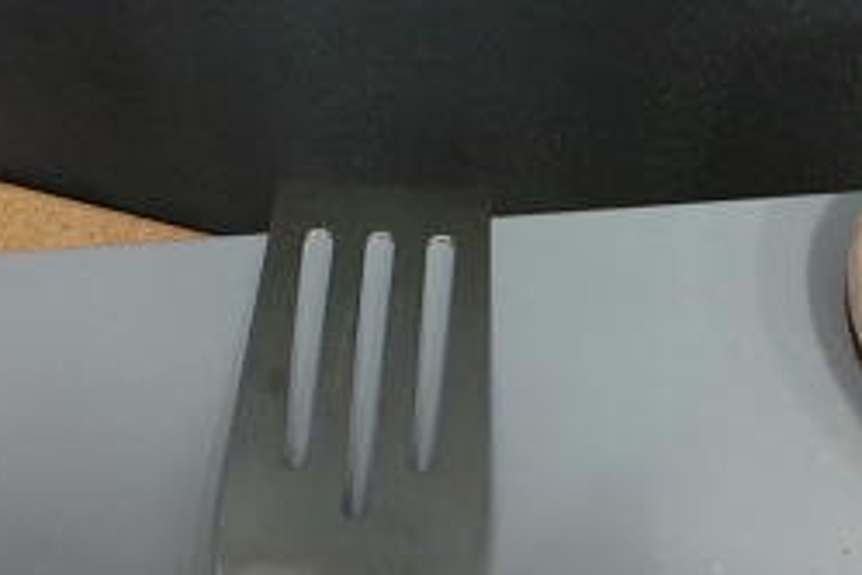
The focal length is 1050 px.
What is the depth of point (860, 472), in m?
0.185
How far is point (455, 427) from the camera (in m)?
0.176
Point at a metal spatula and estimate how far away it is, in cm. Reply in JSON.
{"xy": [354, 514], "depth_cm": 16.8}
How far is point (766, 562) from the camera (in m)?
0.174
